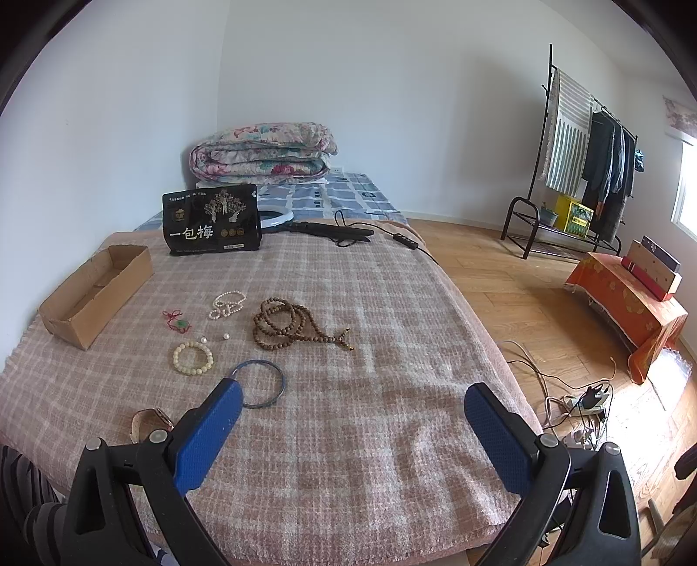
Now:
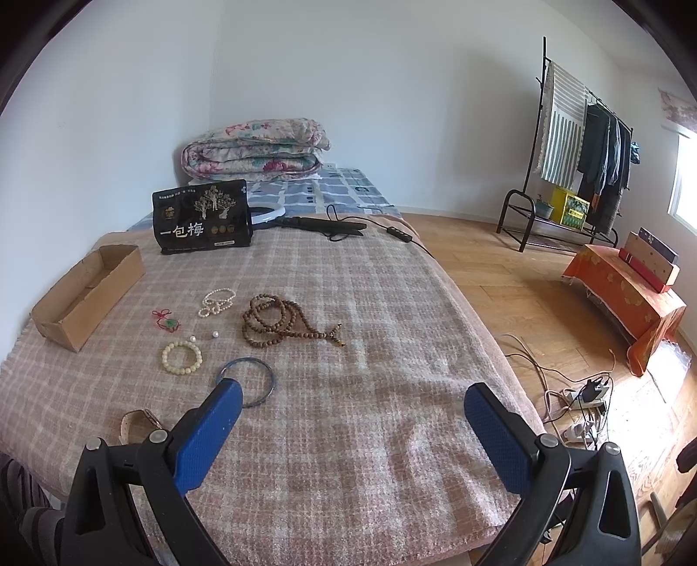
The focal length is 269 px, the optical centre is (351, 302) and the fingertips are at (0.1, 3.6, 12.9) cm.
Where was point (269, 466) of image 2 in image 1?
[279, 465]
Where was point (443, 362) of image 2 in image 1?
[447, 367]
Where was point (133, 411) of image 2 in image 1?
[143, 409]
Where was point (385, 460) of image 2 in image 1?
[391, 460]
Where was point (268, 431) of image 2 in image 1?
[278, 430]
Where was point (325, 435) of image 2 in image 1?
[334, 435]
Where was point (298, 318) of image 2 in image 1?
[307, 322]
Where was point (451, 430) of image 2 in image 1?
[454, 432]
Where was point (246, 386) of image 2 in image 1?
[256, 387]
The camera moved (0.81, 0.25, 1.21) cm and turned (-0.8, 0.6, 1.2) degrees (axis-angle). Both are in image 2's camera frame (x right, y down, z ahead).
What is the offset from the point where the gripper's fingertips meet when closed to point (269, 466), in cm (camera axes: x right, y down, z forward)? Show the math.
In image 1: (279, 465)
Lens distortion: too large to triangulate
Depth by eye ~ 20.8 cm
Right of the camera ~ -7.6 cm
Down from the camera ~ 15.3 cm
Offset = (right, down, depth) - fingertips = (-7.6, 15.3, 20.8) - (0.1, 3.6, 12.9) = (-7.7, 11.7, 7.9) cm
Would closing now pinch that exact spot? no
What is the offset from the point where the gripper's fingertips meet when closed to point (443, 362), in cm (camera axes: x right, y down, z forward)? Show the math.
In image 1: (447, 367)
Lens distortion: small
With the camera's turn undone = (447, 367) rotated by (0.8, -0.6, -1.2) degrees = (445, 361)
Shift in x = 445 - 443 = 2 px, too small to triangulate
Depth by eye ~ 33.2 cm
Right of the camera ~ 12.2 cm
Down from the camera ~ 7.9 cm
Offset = (right, down, depth) - fingertips = (12.2, 7.9, 33.2) - (0.1, 3.6, 12.9) = (12.1, 4.3, 20.3) cm
Would closing now pinch that exact spot? no
